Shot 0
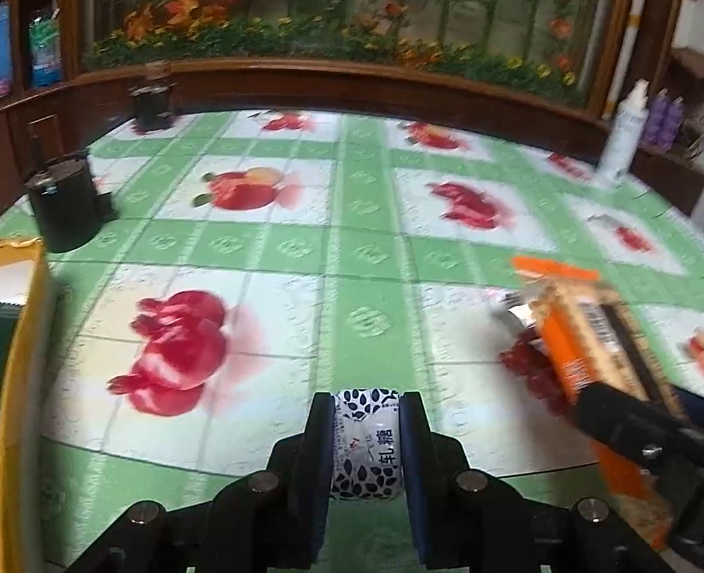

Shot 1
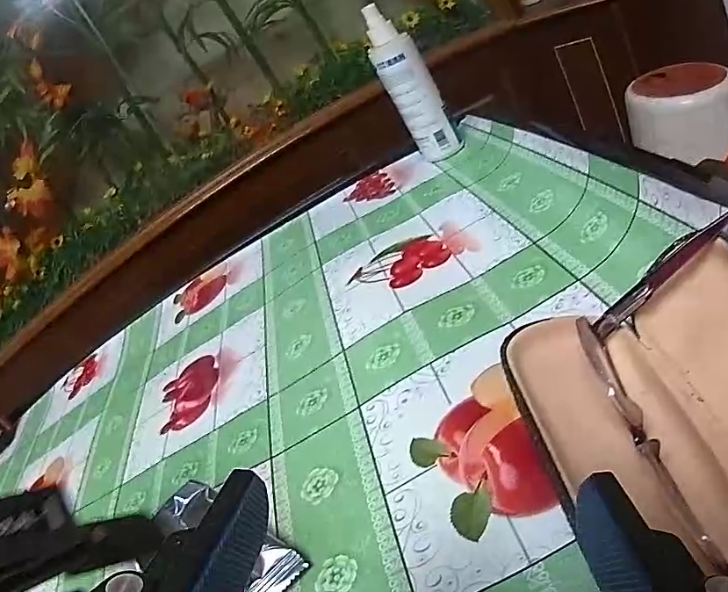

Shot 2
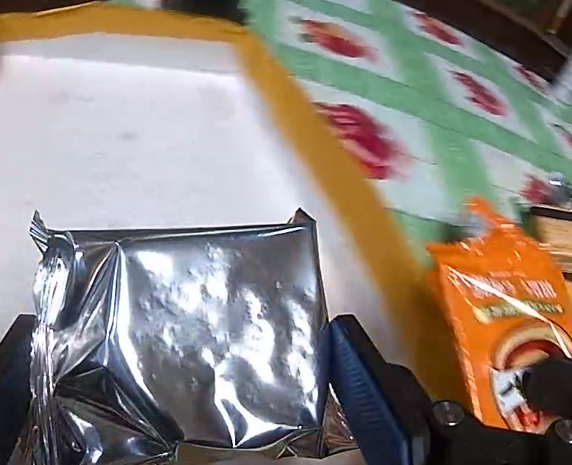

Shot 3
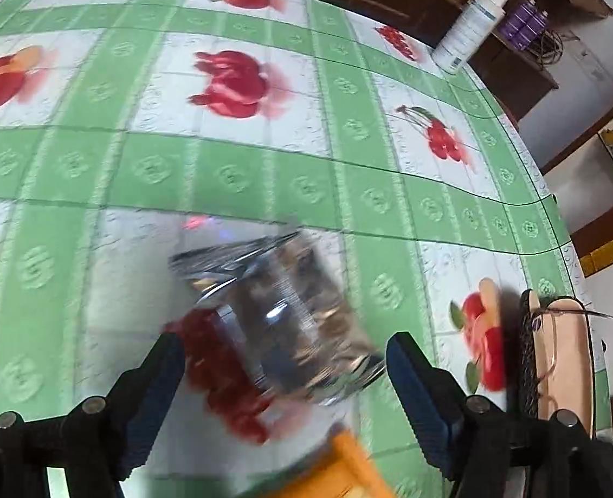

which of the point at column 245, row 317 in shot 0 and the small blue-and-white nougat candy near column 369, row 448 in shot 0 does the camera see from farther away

point at column 245, row 317 in shot 0

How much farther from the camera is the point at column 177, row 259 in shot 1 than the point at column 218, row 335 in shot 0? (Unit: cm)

105.3

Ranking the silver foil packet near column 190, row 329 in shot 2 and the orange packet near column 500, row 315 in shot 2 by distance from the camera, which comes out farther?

orange packet

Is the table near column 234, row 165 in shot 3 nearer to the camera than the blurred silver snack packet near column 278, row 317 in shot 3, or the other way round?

blurred silver snack packet

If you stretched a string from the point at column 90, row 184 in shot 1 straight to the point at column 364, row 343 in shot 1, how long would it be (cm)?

115.7

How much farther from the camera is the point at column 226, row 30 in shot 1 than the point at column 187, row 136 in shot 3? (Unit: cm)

96.8

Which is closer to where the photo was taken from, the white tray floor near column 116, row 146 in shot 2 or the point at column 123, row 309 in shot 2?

point at column 123, row 309 in shot 2

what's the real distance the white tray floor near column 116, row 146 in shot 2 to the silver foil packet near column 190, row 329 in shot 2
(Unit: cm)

16.5

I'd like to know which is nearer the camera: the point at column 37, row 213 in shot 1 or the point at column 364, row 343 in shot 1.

point at column 364, row 343 in shot 1

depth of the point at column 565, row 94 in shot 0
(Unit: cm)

112.5

